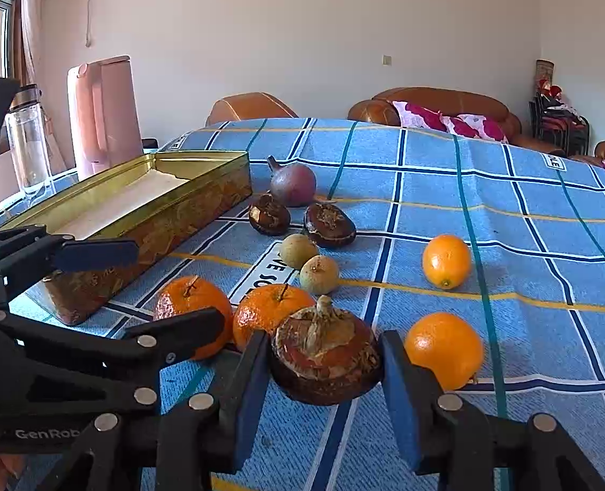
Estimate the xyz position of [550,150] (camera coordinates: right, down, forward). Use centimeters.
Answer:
(247.4, -99.3, 250.6)

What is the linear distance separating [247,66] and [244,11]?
1.560 ft

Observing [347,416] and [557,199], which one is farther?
[557,199]

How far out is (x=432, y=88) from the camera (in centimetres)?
264.3

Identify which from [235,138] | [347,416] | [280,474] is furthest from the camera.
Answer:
[235,138]

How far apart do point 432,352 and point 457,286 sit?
97 mm

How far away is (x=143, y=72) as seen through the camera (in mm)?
2054

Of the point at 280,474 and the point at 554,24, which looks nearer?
the point at 280,474

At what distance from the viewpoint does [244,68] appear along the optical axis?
230.2cm

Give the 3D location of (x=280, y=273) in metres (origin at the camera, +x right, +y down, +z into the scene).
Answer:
(-0.016, 0.021, 0.244)

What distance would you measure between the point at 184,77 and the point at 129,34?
1.989 ft

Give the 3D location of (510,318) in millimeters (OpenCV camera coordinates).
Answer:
(135, 47, 178)

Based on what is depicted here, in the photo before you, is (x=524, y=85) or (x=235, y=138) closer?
(x=235, y=138)

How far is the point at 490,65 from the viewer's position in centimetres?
286.1

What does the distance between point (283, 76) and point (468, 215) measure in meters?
2.526

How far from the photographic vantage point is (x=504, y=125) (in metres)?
2.764

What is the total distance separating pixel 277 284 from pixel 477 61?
12.603 feet

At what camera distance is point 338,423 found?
5.20 inches

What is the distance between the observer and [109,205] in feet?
1.273

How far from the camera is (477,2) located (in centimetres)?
247.8

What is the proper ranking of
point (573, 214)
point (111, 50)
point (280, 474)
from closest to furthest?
point (280, 474) → point (573, 214) → point (111, 50)

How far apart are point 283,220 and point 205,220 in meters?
0.088

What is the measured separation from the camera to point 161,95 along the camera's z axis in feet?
7.178
